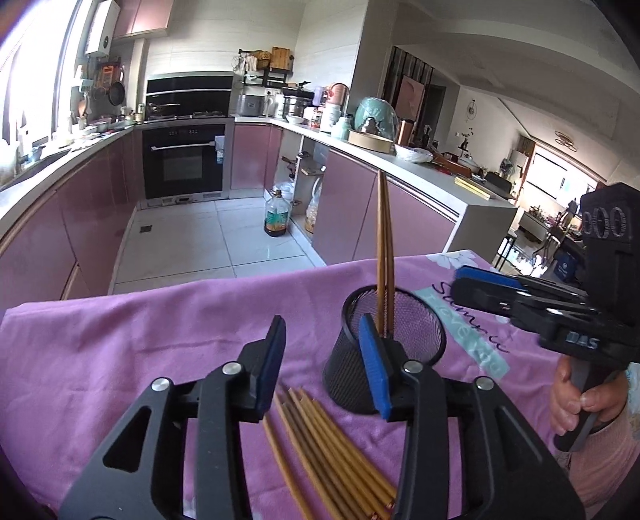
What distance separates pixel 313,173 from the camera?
~1.54 metres.
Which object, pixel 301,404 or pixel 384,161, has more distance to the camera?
Pixel 384,161.
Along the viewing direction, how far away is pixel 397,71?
~2.55 metres.
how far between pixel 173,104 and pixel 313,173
~1.51 metres.
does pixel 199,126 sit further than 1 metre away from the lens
Yes.
